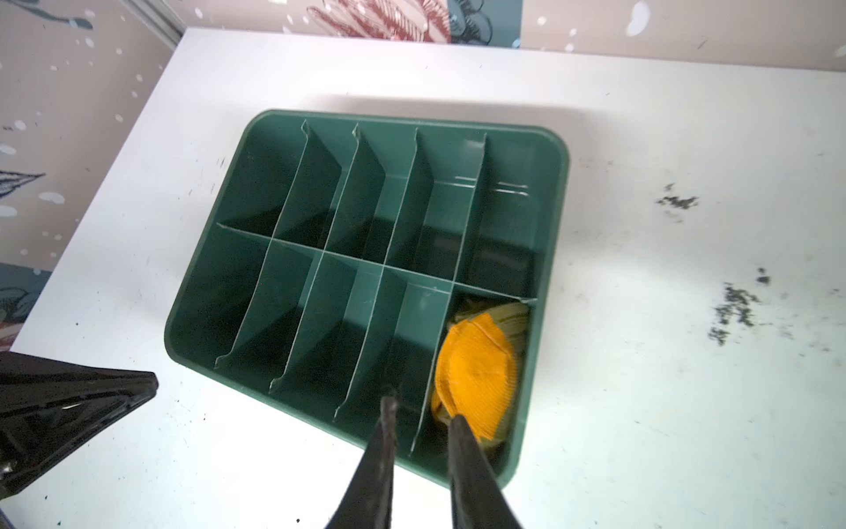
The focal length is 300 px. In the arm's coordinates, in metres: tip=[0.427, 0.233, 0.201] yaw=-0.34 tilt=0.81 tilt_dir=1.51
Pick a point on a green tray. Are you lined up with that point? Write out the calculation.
Green tray: pixel (374, 219)
Going straight down, the gripper lands at: (463, 393)
Error right in the image ≈ -0.102 m
Error up in the image ≈ 0.162 m
Image right, in the arm's axes = (cos(yaw), sin(yaw)) = (cos(-0.34), sin(-0.34)) = (0.943, -0.333)
Image up, in the arm's axes = (-sin(yaw), cos(yaw)) = (0.333, 0.943)
Move = error right · image right + error up · image up = -0.102 · (0.943, -0.333) + 0.162 · (0.333, 0.943) = (-0.042, 0.187) m
Target = tip + move = (0.427, 0.233) + (-0.042, 0.187) = (0.385, 0.420) m
Distance to move = √((-0.042)² + 0.187²) = 0.192 m
Lined up (within 0.02 m)? 0.192 ≥ 0.02, so no
